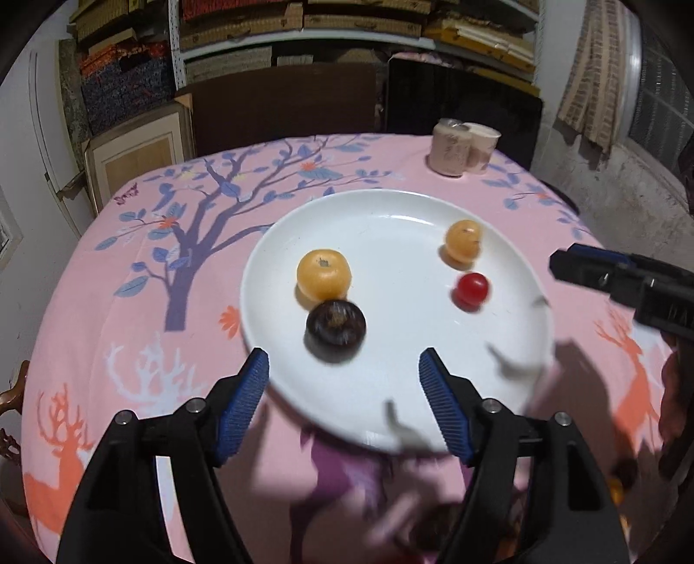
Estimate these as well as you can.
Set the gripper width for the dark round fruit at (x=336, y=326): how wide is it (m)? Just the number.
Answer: 0.039
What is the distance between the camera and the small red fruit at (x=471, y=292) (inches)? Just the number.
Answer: 7.8
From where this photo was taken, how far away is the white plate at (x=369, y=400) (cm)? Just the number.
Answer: 16.0
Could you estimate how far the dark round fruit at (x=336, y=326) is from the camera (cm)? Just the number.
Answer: 17.2
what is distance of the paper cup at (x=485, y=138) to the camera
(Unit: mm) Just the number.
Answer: 355
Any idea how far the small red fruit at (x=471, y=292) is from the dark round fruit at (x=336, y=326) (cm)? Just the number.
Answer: 11.3
